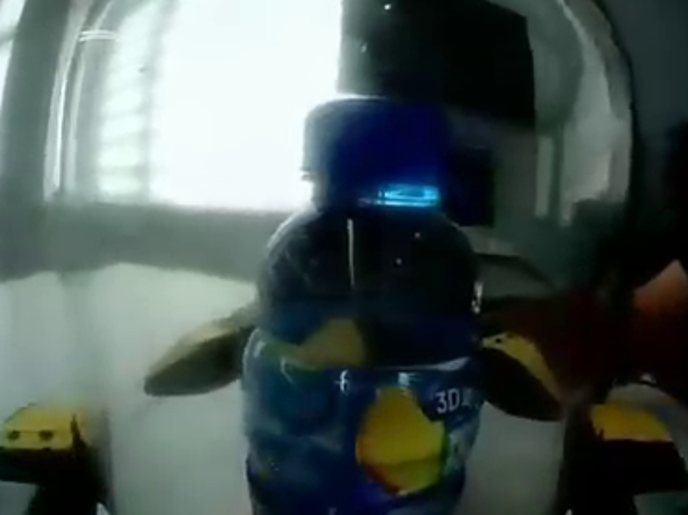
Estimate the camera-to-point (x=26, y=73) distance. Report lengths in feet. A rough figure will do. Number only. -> 5
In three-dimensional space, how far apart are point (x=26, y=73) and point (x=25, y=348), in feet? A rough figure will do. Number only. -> 7
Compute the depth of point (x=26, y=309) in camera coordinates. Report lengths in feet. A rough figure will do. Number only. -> 2
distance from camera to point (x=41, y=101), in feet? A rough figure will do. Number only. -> 5
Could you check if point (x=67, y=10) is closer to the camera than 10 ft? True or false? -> true
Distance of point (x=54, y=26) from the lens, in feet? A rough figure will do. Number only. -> 5
